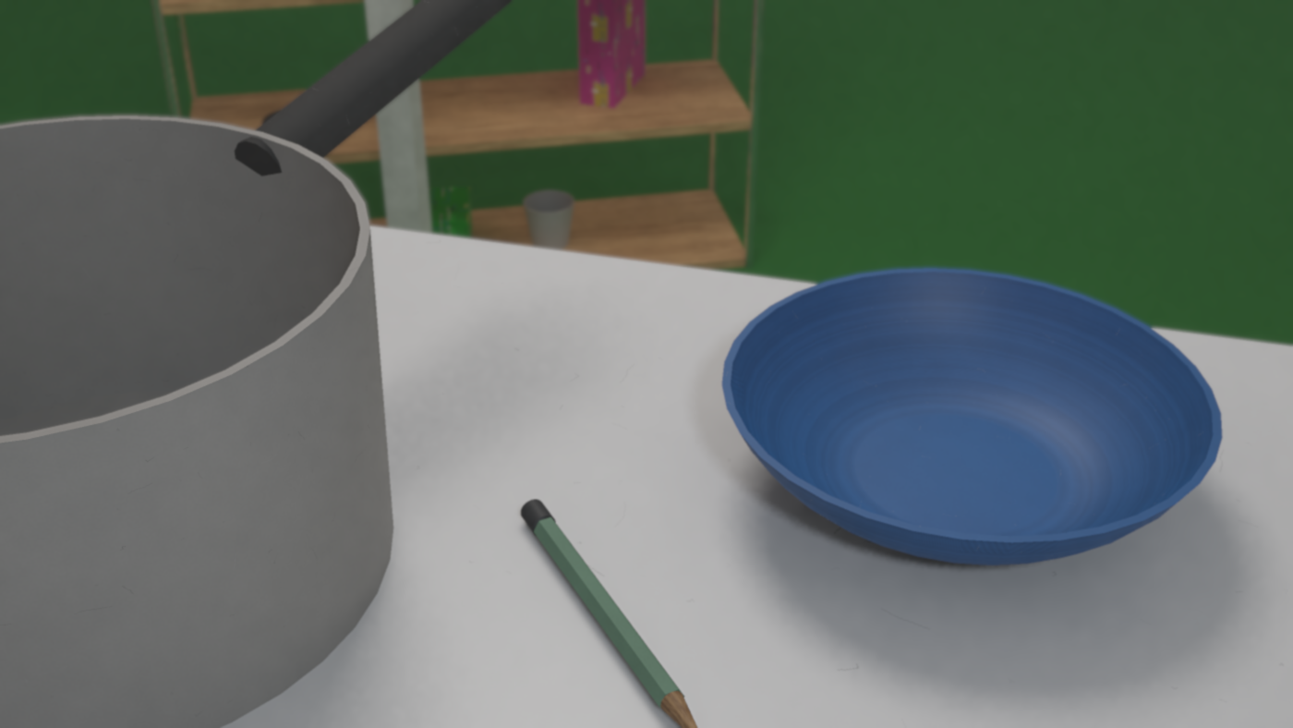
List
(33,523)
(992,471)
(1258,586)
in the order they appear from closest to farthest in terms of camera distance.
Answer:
1. (33,523)
2. (1258,586)
3. (992,471)

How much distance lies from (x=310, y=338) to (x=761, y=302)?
10.84 inches

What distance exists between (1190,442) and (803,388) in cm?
13.7

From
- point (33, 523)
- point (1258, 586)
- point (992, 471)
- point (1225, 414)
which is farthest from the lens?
point (1225, 414)

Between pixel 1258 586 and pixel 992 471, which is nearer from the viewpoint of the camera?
pixel 1258 586

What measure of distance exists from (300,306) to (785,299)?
0.584ft

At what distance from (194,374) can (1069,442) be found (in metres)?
0.328

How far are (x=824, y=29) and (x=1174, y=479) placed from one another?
10.221 feet

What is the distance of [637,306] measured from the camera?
2.134 ft

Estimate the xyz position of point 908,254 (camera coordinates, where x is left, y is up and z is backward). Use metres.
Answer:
(-0.444, 0.185, -2.596)

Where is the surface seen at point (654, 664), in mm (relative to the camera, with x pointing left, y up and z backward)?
(-2, -90, -457)

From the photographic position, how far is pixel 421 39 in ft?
1.865

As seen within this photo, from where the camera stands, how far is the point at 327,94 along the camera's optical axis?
0.538 m

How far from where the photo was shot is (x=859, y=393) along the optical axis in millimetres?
579

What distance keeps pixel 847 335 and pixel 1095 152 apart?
2513mm

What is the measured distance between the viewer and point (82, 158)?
0.537 metres

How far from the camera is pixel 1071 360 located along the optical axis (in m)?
0.575

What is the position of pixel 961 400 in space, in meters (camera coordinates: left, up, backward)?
(-0.120, -0.014, -0.582)

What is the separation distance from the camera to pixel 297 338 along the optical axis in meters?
0.412

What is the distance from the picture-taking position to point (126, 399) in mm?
583

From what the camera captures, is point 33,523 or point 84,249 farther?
point 84,249

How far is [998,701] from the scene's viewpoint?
455 mm
